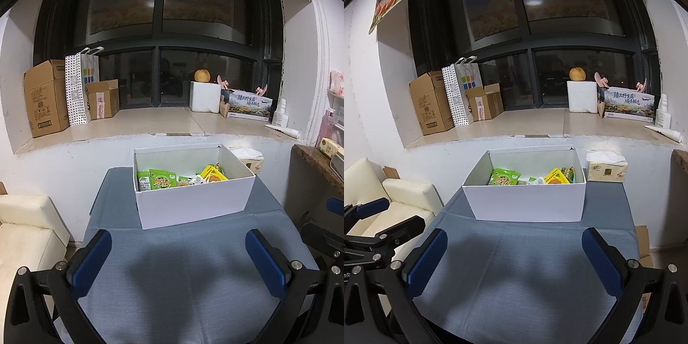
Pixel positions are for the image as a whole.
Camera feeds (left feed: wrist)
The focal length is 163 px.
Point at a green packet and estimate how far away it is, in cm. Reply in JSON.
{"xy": [163, 180], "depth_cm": 43.9}
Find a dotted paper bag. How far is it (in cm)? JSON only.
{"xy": [77, 90], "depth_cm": 59.5}
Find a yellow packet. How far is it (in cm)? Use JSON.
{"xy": [213, 173], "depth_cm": 47.9}
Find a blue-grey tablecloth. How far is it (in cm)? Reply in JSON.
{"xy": [182, 278], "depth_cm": 28.3}
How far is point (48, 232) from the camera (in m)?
0.602
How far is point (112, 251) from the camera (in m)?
0.321
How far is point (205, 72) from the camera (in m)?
0.770
